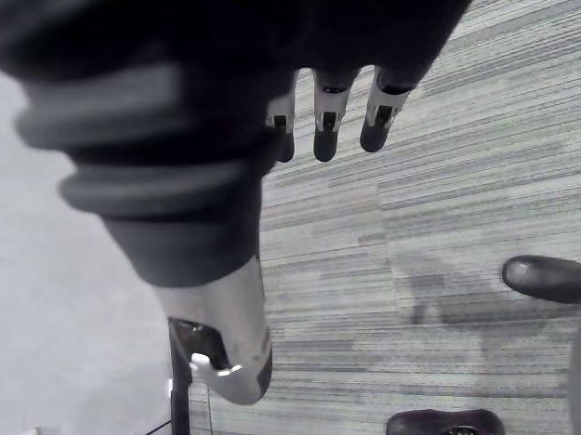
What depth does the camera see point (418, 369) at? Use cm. About 51.3 cm.
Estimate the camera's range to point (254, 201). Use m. About 0.058 m.
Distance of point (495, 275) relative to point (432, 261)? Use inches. About 4.0 in.
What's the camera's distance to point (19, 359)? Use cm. About 43.5 cm.
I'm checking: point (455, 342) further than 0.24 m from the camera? Yes.
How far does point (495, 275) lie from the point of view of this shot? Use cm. About 49.6 cm.
